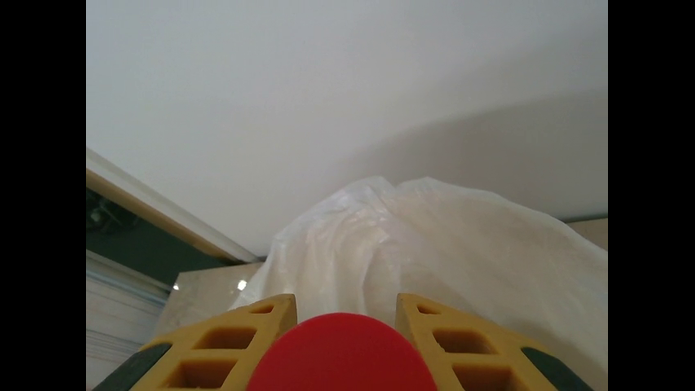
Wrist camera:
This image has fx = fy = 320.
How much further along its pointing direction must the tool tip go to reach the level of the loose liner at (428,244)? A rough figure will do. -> ~13cm
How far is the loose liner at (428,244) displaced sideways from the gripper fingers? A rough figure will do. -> right 6cm
